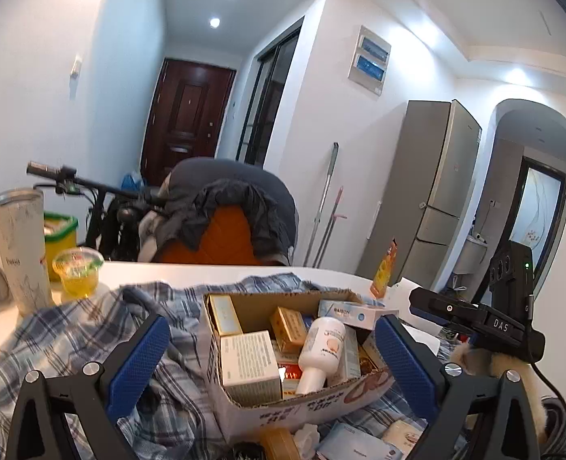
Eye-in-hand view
Q1. Locate a green-lidded tub and estimate the distance from the camera (m).
A1. <60, 234>, 0.274 meters

Q2. camera to the spot at <172, 131> distance pls
(Unit: m)
A2. 3.472

Q3. Locate a yellow jelly cup with one point.
A3. <77, 272>

Q4. Find the depth of the white bottle. (Unit: m)
A4. 0.214

Q5. is there a cardboard box here
Yes or no?
A5. yes

Q6. How far is the spot at <143, 203> from where the picture was taken (m)?
A6. 0.632

